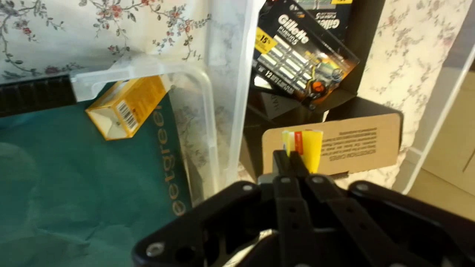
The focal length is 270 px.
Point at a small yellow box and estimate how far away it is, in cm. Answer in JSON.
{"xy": [119, 111], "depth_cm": 33.3}
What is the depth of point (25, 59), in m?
0.430
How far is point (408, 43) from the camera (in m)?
0.694
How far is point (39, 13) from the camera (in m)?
0.414
